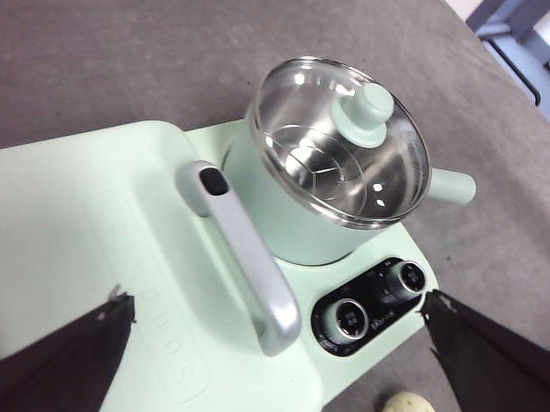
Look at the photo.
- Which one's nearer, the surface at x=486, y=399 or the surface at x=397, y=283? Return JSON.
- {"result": "surface at x=486, y=399"}
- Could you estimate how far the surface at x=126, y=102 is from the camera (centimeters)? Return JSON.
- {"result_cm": 42.7}
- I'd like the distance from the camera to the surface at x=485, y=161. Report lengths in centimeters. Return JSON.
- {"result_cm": 63.4}
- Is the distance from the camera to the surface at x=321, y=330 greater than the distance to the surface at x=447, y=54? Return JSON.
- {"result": false}
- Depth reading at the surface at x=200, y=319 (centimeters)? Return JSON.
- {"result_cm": 26.1}
